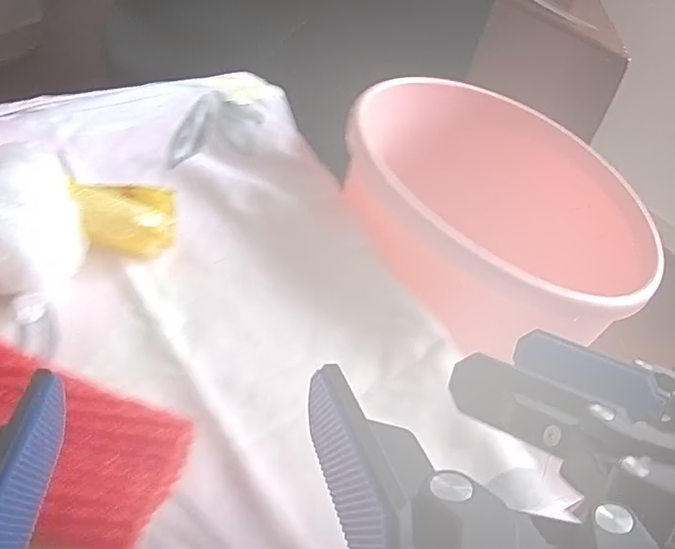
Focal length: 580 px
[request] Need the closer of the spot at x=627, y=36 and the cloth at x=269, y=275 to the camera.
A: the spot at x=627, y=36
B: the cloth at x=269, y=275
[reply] B: the cloth at x=269, y=275
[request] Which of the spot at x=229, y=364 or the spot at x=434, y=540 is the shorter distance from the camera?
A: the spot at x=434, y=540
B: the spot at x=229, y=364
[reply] A: the spot at x=434, y=540
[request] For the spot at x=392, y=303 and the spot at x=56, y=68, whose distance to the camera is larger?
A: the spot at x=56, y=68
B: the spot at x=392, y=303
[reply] A: the spot at x=56, y=68
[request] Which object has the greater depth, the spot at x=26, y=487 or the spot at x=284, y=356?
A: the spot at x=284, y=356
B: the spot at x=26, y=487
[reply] A: the spot at x=284, y=356
